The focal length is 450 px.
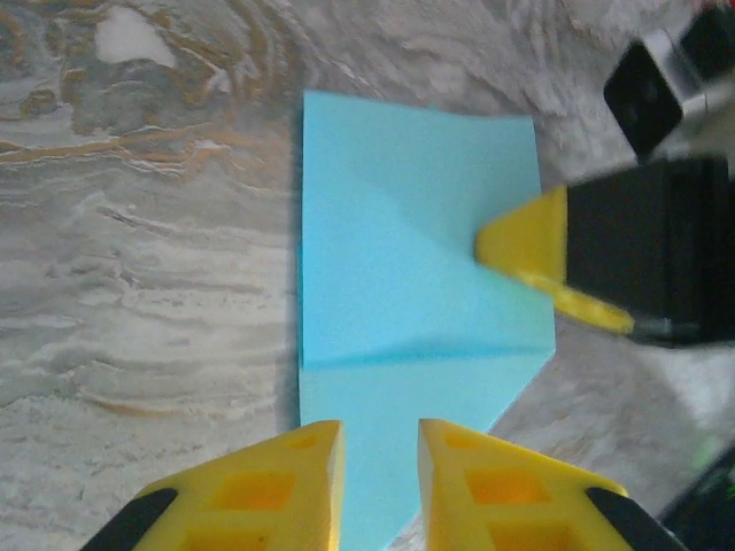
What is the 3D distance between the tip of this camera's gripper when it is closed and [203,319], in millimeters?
81

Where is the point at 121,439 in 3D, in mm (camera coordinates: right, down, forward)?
(-75, 48, 133)

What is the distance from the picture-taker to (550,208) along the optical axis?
15.5 cm

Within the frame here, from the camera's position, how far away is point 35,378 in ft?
0.400

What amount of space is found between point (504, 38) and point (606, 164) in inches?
4.29

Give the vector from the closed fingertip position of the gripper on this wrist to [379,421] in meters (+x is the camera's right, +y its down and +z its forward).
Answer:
(0.001, 0.020, 0.078)

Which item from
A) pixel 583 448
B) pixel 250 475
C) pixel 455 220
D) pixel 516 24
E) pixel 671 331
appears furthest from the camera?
pixel 583 448

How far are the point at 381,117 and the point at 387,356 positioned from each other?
9.7 cm

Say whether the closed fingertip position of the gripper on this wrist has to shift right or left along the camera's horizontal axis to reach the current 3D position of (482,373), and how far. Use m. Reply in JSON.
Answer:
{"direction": "right", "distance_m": 0.044}

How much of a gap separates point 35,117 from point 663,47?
220 millimetres

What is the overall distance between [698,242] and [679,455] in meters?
0.256

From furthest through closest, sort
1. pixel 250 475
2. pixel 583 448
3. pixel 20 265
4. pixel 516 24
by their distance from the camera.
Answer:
pixel 583 448
pixel 516 24
pixel 20 265
pixel 250 475

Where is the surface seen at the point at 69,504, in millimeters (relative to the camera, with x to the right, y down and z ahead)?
(-85, 64, 125)

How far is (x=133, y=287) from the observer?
0.136 meters

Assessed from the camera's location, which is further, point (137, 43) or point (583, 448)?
point (583, 448)

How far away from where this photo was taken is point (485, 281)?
0.616 ft

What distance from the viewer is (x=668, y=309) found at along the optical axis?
0.144 metres

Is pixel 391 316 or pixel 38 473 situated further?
pixel 391 316

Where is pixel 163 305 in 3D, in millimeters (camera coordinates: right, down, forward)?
(-66, 9, 140)

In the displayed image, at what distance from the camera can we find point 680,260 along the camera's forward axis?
0.148 meters

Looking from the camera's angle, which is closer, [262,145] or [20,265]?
[20,265]

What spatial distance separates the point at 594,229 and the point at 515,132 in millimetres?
78

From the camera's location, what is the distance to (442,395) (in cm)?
17.9

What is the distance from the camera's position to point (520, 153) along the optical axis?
20.8 centimetres

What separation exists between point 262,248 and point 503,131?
0.124 m

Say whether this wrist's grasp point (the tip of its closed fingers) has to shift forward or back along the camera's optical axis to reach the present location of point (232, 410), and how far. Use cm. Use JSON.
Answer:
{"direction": "forward", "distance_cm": 5.8}

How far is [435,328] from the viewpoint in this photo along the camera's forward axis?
180mm
